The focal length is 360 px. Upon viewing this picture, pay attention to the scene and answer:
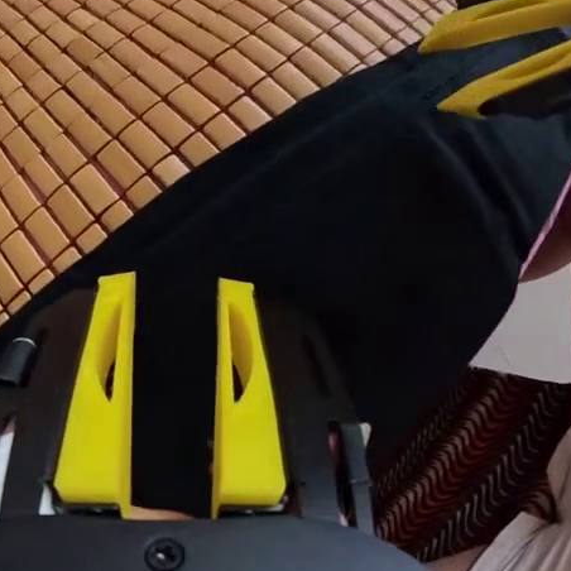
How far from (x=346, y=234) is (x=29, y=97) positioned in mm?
303

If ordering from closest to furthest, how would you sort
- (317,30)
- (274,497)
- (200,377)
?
(274,497) → (200,377) → (317,30)

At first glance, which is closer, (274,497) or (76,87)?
(274,497)

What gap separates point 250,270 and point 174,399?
0.100 m

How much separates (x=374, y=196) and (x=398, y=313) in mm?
83

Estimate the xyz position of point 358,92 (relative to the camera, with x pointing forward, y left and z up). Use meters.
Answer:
(0.269, -0.067, 0.153)

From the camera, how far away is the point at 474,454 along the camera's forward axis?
1.486 ft

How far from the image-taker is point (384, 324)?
251 millimetres

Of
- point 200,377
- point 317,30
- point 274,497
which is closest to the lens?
point 274,497

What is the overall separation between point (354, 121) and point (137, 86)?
0.181 meters

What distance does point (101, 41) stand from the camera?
0.255 m

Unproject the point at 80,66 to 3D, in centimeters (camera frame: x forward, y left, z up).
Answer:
(25.1, 17.6, 20.6)

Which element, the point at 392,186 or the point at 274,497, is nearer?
the point at 274,497

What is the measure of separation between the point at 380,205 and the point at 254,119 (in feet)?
0.385

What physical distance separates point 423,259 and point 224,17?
27.5 centimetres

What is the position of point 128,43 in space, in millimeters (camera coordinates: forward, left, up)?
(258, 130, 225)

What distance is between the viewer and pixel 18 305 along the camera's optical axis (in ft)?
0.719

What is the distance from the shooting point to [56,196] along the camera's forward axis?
233mm

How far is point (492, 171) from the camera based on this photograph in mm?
273

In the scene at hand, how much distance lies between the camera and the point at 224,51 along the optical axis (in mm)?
270

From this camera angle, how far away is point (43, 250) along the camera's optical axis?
22.7 cm

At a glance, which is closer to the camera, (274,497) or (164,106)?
(274,497)

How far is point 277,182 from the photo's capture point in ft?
0.805
